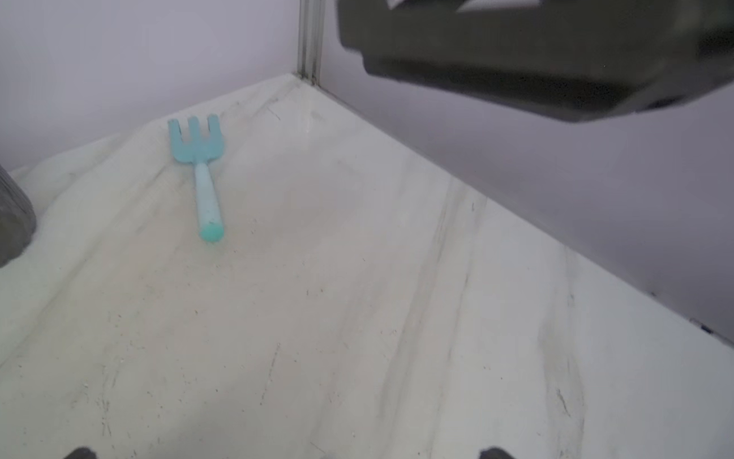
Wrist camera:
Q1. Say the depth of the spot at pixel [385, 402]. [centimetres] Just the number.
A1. 31.9

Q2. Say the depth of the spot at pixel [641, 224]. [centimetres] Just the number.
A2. 50.4

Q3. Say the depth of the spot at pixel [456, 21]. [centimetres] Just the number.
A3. 10.9

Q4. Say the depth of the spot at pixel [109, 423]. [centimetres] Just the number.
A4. 25.4

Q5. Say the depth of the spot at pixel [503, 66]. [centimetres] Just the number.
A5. 10.3

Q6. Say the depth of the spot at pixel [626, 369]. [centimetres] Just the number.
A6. 39.6

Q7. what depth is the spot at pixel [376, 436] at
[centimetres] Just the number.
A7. 29.8

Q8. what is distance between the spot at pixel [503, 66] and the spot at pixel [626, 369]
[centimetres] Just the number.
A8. 38.8

